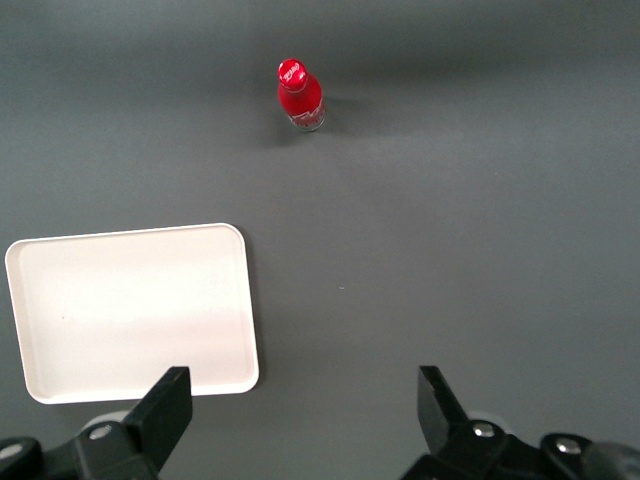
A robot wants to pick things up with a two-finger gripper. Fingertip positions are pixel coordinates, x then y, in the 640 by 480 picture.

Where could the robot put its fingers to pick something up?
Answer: [[269, 100], [322, 74]]

